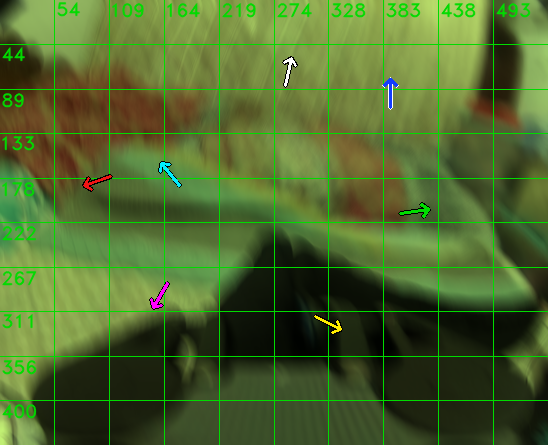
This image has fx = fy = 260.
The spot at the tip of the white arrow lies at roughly 98.4 cm from the camera.
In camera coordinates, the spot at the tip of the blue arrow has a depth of 106.9 cm.
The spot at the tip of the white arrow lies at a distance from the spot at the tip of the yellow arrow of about 124.6 cm.
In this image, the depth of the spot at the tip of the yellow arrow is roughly 8.0 cm.
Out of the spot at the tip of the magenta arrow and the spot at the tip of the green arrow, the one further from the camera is the spot at the tip of the green arrow.
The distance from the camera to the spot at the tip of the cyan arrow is 56.5 cm.
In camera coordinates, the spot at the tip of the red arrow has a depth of 47.4 cm.
